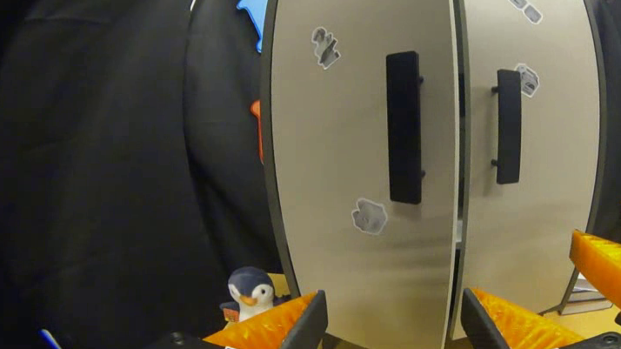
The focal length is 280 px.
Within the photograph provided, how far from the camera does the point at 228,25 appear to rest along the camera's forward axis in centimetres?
98.6

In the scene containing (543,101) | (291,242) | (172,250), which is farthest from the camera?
(172,250)

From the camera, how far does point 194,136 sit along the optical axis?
998 millimetres

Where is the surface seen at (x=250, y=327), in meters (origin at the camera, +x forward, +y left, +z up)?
(0.108, 0.034, -0.076)

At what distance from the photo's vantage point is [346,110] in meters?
0.292

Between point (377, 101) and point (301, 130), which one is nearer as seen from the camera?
point (377, 101)

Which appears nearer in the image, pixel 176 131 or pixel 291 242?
pixel 291 242

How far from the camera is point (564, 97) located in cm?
22.8

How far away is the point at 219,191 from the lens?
3.484ft

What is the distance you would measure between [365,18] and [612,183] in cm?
126.6

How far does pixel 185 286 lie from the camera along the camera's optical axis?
2.911 ft

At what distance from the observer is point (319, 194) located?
344mm

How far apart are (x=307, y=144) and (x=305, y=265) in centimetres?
20.1

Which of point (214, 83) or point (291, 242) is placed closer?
point (291, 242)

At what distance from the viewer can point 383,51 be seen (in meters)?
0.249

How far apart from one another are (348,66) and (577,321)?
2.575ft

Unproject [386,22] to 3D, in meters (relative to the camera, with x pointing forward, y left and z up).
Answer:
(0.240, -0.065, 0.178)

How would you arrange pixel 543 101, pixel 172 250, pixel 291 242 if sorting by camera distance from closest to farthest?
pixel 543 101 < pixel 291 242 < pixel 172 250

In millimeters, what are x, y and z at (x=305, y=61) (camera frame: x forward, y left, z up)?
(327, 15, 159)

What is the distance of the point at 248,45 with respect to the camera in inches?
39.95

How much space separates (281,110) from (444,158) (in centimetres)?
23.2

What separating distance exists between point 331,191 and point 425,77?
0.180 m

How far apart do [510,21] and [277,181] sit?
15.24 inches
